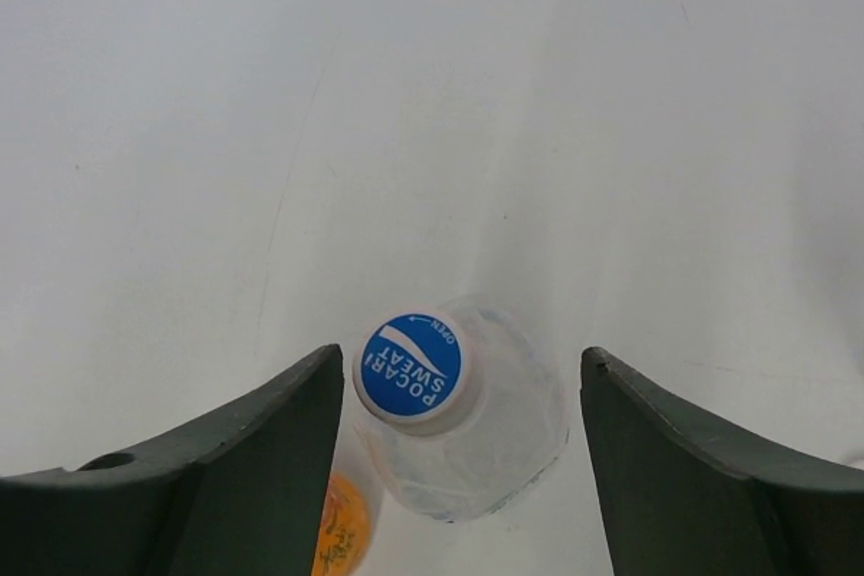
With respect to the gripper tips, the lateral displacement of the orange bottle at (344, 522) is 5.5 cm to the left.
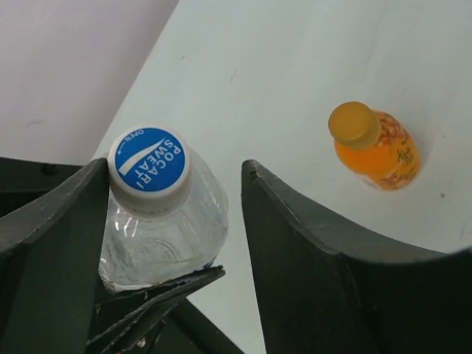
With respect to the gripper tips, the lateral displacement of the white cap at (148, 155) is 0.9 cm to the left.
